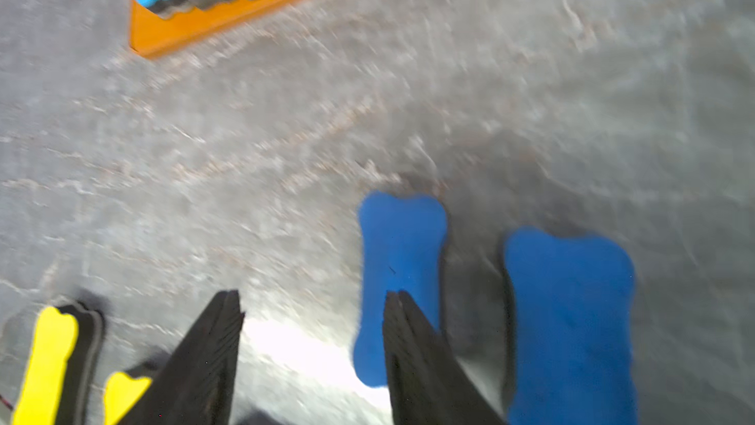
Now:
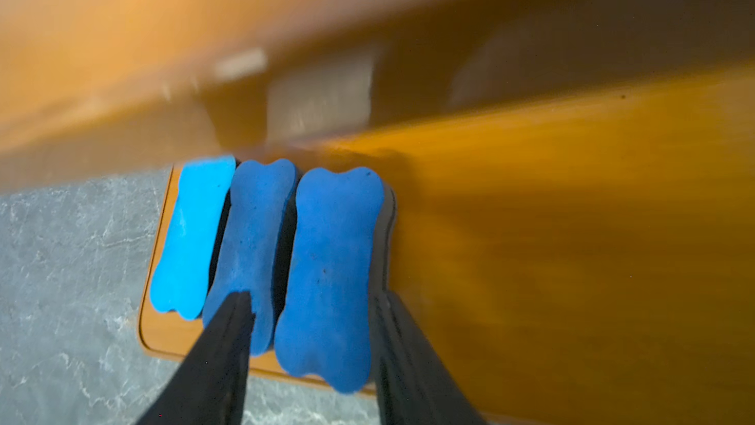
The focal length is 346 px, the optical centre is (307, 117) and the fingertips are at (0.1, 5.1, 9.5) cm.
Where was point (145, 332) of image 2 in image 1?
[138, 44]
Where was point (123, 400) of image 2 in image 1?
[130, 97]
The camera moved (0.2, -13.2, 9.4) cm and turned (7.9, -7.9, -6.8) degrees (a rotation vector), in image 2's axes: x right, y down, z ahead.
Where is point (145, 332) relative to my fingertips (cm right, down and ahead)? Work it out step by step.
In image 1: (138, 44)
Lens distortion: small, but non-square pixels can throw off triangulation
Depth ≈ 19.2 cm
Right of the camera ≈ -9.0 cm
Down from the camera ≈ 11.2 cm
From the fingertips = (right, down, depth) - fingertips = (-9.0, 11.2, 19.2) - (0.1, 5.1, 9.5) = (-9.1, 6.1, 9.7) cm
If I closed now, would that point be between the fingertips? no
